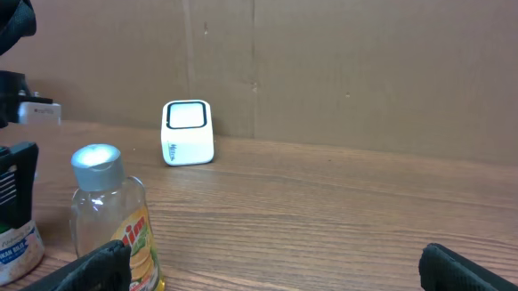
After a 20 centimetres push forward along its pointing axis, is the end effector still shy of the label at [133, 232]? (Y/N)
N.
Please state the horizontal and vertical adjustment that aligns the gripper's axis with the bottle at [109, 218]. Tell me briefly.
It's 13.0 centimetres to the left and 6.4 centimetres down.
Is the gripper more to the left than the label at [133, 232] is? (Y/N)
N.
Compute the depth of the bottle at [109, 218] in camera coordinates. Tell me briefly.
That's 21.5 centimetres.
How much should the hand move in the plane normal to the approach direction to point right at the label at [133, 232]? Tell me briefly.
Move 11.9 centimetres to the left and 8.4 centimetres down.
